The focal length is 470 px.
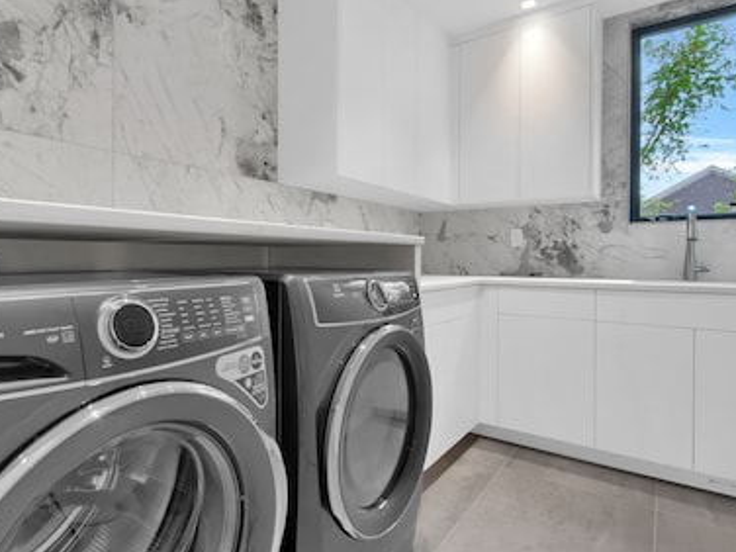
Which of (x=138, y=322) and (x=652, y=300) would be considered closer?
(x=138, y=322)

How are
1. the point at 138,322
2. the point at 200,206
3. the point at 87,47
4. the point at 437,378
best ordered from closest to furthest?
the point at 138,322
the point at 87,47
the point at 200,206
the point at 437,378

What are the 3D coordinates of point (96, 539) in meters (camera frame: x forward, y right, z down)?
(0.70, -0.43, 0.41)

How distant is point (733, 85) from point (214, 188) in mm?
2731

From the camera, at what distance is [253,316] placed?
0.83 metres

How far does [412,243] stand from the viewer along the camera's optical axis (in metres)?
1.61

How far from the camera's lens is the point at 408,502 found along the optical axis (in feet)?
4.51

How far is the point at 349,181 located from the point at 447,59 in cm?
133

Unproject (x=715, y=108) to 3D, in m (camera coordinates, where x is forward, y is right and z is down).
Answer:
(2.70, 1.82, -0.91)

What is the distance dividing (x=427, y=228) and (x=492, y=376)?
1248 millimetres

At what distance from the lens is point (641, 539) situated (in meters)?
1.77

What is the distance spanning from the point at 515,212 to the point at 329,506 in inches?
95.8

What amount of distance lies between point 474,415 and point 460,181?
4.59 ft

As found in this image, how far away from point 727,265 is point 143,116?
111 inches

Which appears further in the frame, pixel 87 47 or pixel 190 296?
pixel 87 47

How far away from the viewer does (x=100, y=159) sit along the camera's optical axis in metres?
1.41

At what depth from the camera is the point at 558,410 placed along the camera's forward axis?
7.72 feet

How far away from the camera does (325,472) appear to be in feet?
3.34

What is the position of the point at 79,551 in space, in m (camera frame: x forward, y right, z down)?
(0.69, -0.45, 0.42)

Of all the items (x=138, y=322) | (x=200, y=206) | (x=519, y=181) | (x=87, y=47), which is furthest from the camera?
(x=519, y=181)

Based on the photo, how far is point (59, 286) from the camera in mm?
569

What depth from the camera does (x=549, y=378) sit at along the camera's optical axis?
93.5 inches

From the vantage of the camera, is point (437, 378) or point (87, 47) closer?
point (87, 47)
